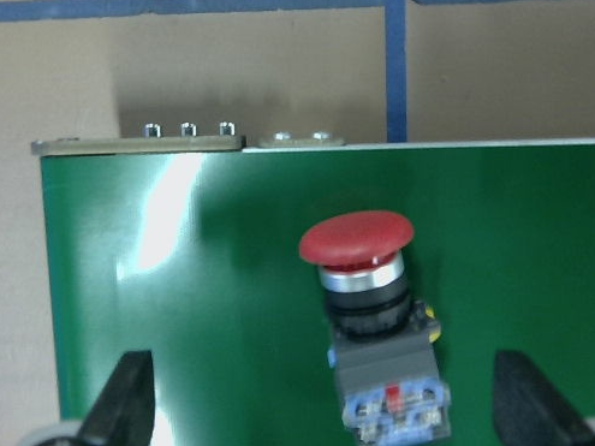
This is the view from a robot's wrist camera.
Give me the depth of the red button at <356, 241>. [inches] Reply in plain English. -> The red button at <356, 241> sits 8.0 in from the camera.
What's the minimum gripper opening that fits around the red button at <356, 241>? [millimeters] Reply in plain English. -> The physical width of the red button at <356, 241> comes out to 21 mm.
